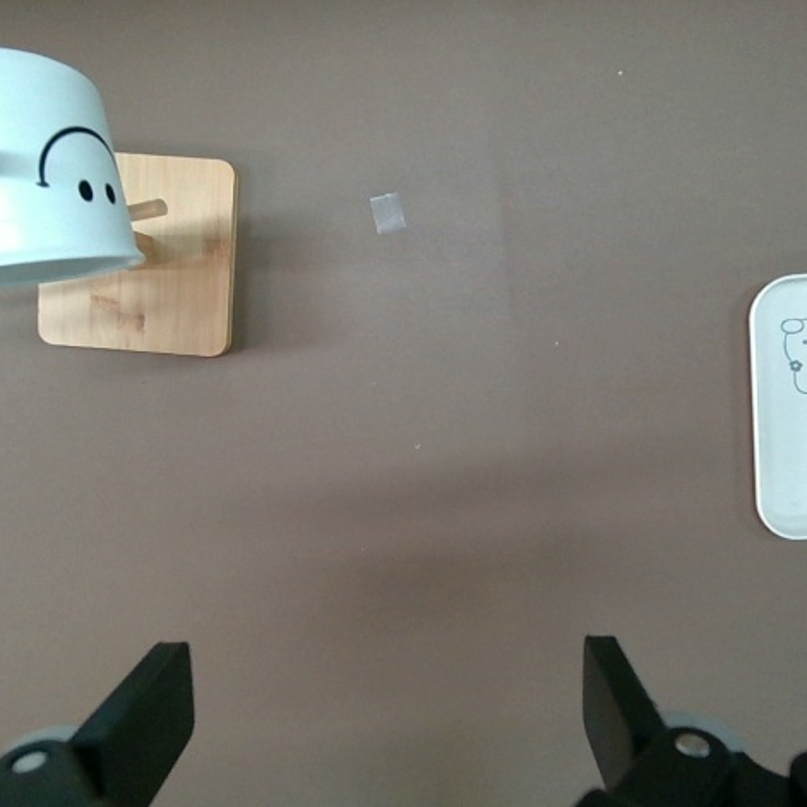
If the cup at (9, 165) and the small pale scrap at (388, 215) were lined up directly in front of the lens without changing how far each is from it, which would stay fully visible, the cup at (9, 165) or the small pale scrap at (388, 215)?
the cup
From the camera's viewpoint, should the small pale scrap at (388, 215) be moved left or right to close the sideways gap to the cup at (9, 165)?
left
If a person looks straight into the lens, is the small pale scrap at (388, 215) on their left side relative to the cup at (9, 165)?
yes
